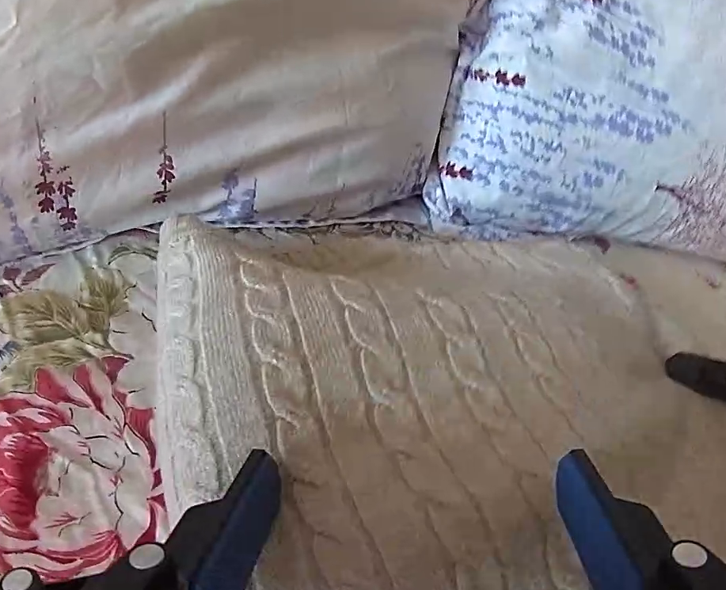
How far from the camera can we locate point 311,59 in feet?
0.73

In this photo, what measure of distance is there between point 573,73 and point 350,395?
0.840 ft

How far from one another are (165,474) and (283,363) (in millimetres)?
49

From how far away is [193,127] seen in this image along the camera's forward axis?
0.696ft

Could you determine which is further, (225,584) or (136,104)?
(136,104)

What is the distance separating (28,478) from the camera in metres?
0.15

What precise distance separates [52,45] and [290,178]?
0.15 meters

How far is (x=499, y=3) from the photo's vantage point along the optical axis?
26.9 cm

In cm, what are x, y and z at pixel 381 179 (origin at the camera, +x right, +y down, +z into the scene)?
(1.0, -6.9, 28.5)

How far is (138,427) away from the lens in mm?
176

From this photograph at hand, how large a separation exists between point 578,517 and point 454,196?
0.24m

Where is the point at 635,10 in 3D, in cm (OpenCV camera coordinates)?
(18.3, -20.8, 26.1)

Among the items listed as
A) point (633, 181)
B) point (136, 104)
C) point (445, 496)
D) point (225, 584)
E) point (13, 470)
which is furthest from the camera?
point (633, 181)

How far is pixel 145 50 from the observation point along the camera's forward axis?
0.17 metres

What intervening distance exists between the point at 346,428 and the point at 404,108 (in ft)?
0.66

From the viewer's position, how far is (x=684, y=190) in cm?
30.8

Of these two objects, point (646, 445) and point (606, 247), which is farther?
point (606, 247)

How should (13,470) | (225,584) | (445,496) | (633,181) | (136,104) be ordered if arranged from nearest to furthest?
(225,584), (445,496), (13,470), (136,104), (633,181)

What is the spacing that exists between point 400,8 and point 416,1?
0.01 meters

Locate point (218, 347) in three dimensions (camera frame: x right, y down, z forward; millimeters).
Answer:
(-45, 16, 146)

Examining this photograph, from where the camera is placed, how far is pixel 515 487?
0.13 m

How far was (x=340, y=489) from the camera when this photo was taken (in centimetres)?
11.9

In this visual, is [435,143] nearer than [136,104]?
No
